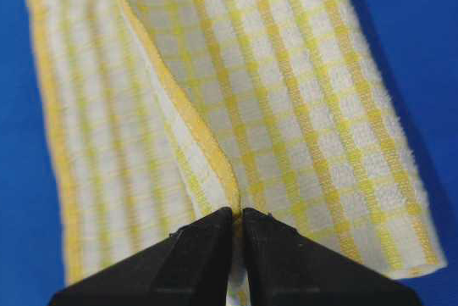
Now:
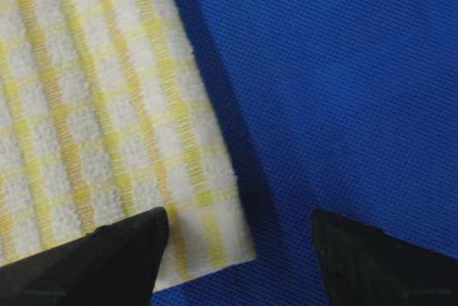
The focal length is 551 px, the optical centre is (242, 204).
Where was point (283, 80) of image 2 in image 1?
[433, 130]
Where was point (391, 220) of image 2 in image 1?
out of view
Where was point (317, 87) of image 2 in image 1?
out of view
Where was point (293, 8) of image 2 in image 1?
[444, 76]
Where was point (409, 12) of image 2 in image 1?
out of view
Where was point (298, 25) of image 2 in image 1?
[447, 89]
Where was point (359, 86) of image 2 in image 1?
out of view
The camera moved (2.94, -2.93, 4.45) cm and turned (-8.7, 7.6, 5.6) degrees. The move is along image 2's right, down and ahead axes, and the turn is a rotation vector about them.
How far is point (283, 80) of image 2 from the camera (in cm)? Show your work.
Match in image 1: (433, 130)
Lens distortion: small
Without the rotation = (433, 130) rotated by (8.7, -7.6, -5.6) degrees = (347, 32)
Parallax in x = 347 - 283 = 64 px
Pixels from centre = 347 - 242 = 105 px
Depth = (focal length · move right - pixels from centre · move ahead) / parallax = (551 · 2.94 - 105 · 4.45) / 64 = (1619.94 - 467.25) / 64 = 1152.69 / 64 = 18.0 cm
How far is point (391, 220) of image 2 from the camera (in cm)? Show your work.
Match in image 1: out of view, so can't triangulate
Estimated depth ≈ 16.8 cm
